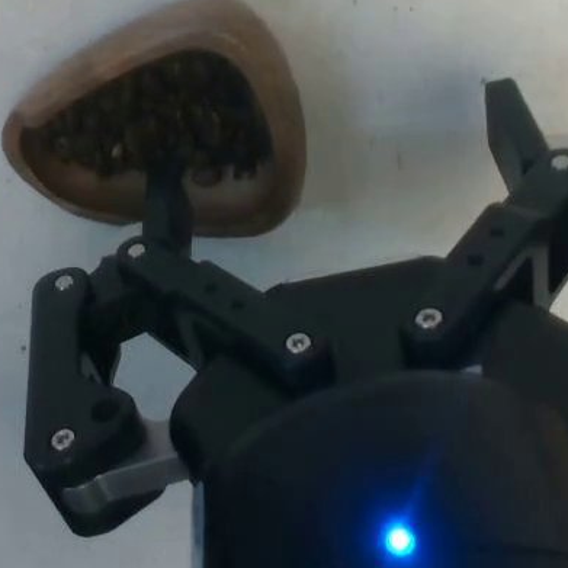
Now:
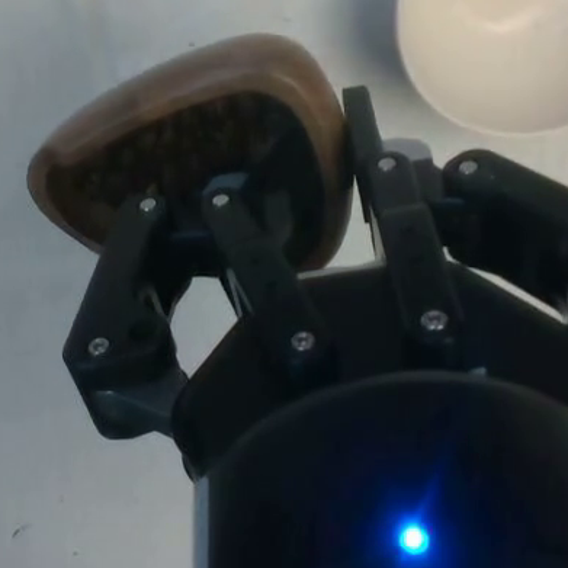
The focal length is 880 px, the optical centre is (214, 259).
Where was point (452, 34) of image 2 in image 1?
out of view
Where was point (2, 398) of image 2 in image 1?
[172, 503]
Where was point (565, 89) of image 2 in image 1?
out of view
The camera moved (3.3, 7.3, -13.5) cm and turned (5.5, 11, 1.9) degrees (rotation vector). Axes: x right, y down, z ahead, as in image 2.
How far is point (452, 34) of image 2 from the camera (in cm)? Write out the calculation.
Match in image 1: out of view, so can't triangulate
Estimated depth ~ 39.4 cm
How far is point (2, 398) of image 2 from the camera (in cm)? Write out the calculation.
Match in image 1: (172, 503)
Lens distortion: small
Corrected for the turn = (172, 503) rotated by (-5.5, -11, -1.9) degrees = (5, 610)
Parallax in y = 610 - 398 = 212 px
Pixels from centre = 610 - 259 = 351 px
Depth = (focal length * move down - pixels from centre * move ahead) / parallax = (880 * 7.3 - 351 * (-13.5)) / 212 = (6424 - (-4738.5)) / 212 = 11162.5 / 212 = 52.7 cm
